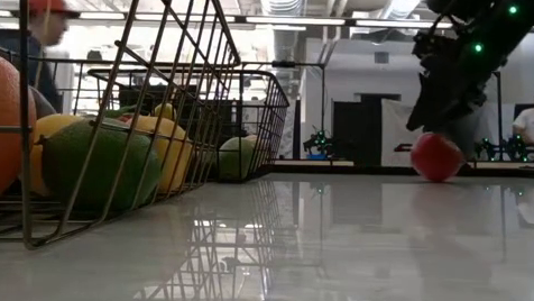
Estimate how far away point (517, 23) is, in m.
0.452
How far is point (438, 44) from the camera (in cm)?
49.5
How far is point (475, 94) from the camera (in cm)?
57.5
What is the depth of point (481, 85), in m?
0.490
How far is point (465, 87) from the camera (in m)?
0.431
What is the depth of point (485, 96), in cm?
53.7
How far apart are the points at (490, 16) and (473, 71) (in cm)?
7.2
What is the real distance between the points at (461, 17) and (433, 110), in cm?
13.8
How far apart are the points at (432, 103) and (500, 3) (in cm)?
15.0
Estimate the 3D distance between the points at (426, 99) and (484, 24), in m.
0.120
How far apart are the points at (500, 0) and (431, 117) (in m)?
0.170
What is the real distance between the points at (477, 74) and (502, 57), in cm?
3.4
